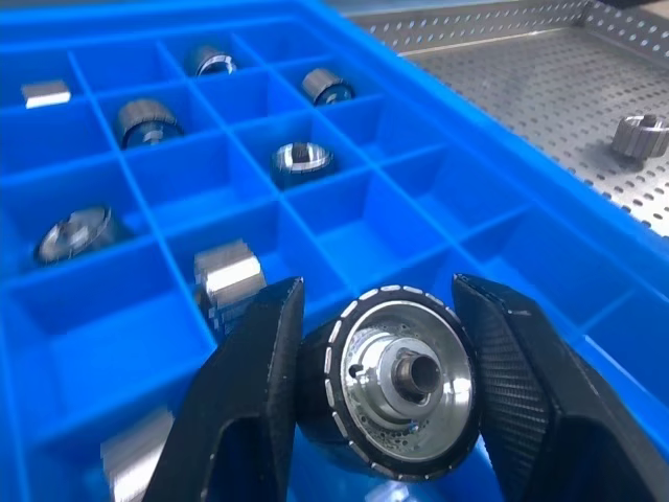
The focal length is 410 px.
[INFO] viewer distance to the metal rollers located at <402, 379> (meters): 0.072
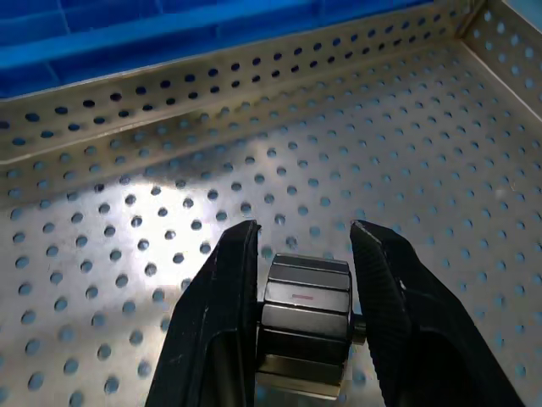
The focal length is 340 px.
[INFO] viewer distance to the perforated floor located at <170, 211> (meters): 0.191
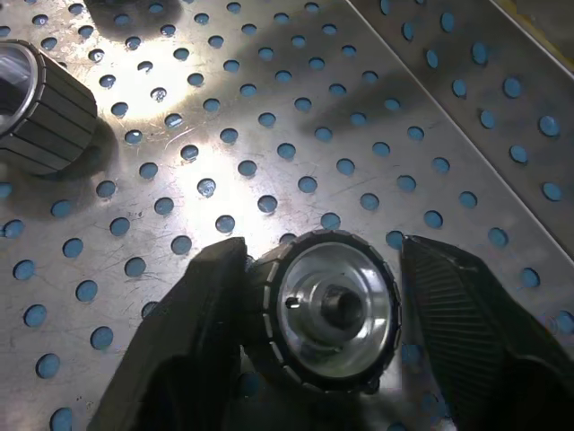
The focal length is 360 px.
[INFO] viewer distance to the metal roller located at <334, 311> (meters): 0.079
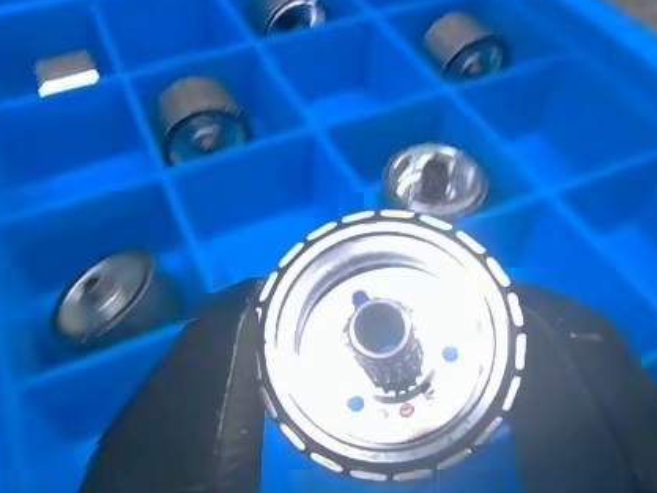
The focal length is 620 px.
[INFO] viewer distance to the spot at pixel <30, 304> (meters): 0.187
